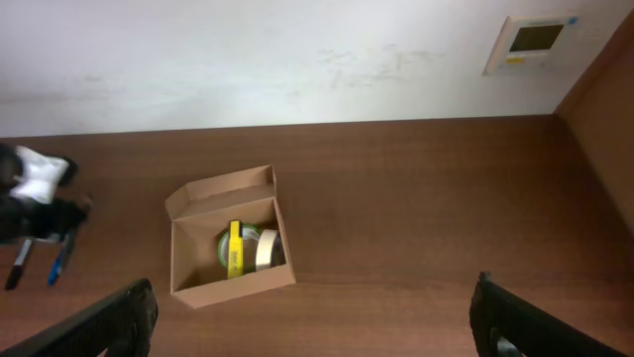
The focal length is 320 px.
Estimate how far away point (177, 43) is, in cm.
64.8
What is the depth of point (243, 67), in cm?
69.7
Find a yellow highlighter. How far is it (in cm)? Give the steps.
Position in the image: (236, 248)
Opposite edges: (235, 220), (235, 277)
Apparent size = 277 − 220 = 57 px
Actual size ≈ 10.4 cm
Depth = focal length × actual size ÷ apparent size = 320 × 10.4 ÷ 57 = 58.4 cm
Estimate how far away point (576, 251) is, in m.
0.600
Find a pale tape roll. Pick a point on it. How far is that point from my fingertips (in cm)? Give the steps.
Where the fingertips would meet: pixel (313, 295), depth ≈ 9.5 cm
Pale tape roll: pixel (269, 256), depth ≈ 54.6 cm
Forward = object depth − fingertip depth = 54.6 − 9.5 = 45.1 cm
Right of the fingertips ≈ -7.5 cm
Down from the fingertips ≈ 9.9 cm
Straight-line distance = √(forward² + right² + down²) = √(45.1² + (-7.5)² + 9.9²) = 46.8 cm
